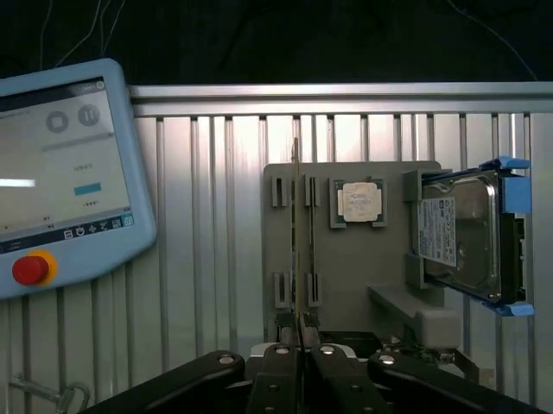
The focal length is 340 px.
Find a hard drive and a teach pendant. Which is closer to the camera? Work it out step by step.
Hard drive: at (467, 232), depth ~ 28.0 cm
Teach pendant: at (60, 172), depth ~ 36.0 cm
Compare the depths: 28.0 < 36.0
Answer: hard drive
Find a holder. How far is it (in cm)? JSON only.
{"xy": [346, 277], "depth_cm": 39.0}
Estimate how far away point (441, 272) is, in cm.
32.2
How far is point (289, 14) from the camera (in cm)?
119.8
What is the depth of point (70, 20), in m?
1.216
